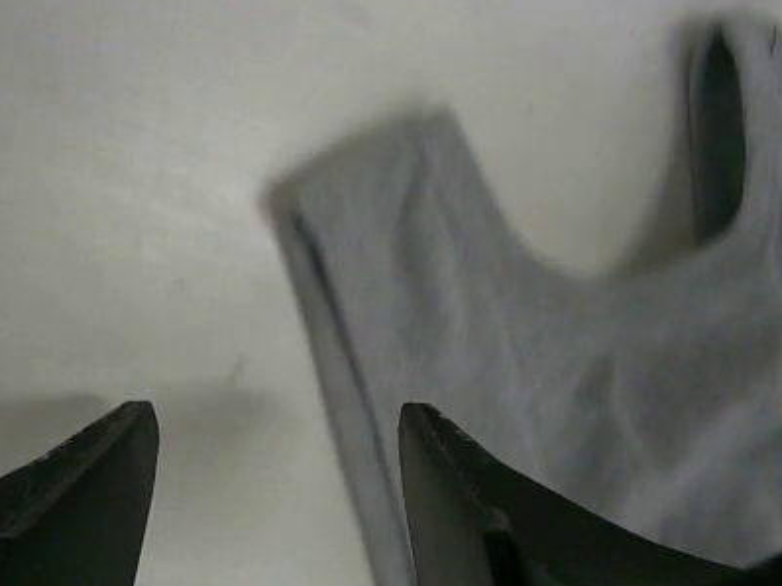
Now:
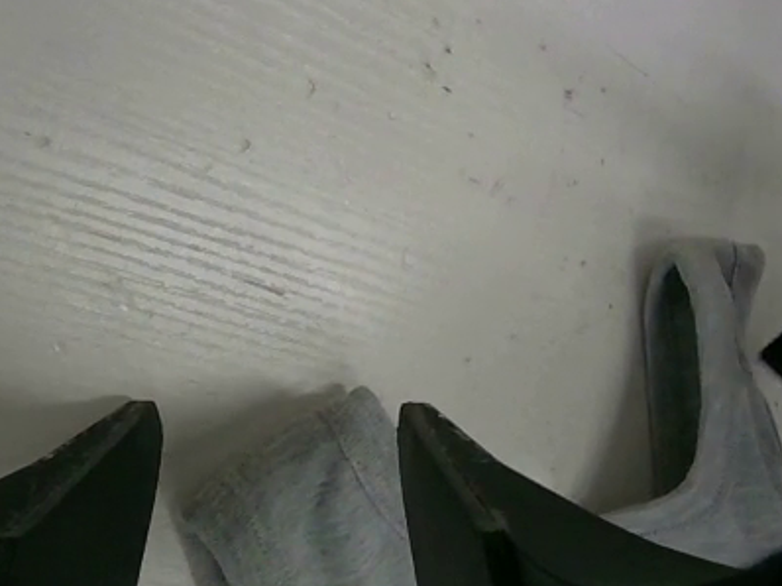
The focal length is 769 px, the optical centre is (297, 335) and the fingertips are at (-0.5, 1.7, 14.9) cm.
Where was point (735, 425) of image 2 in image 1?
[777, 179]
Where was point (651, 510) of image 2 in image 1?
[698, 258]
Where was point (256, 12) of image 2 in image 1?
out of view
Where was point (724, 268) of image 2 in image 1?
[765, 39]
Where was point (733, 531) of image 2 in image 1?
[777, 284]
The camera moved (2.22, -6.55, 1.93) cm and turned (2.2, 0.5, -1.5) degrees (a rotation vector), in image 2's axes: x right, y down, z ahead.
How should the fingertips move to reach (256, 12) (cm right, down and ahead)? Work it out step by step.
Match in image 1: out of view, so can't triangulate
Depth ≈ 15.6 cm
Right of the camera = (x − centre x) × depth / focal length = (256 − 297) × 15.6 / 769 = -0.8 cm
Down from the camera = (y − centre y) × depth / focal length = (12 − 335) × 15.6 / 769 = -6.6 cm
From the fingertips = (right, down, depth) − fingertips = (-0.8, -6.6, 15.6) − (-0.5, 1.7, 14.9) = (-0.3, -8.3, 0.7) cm
Between the fingers? no
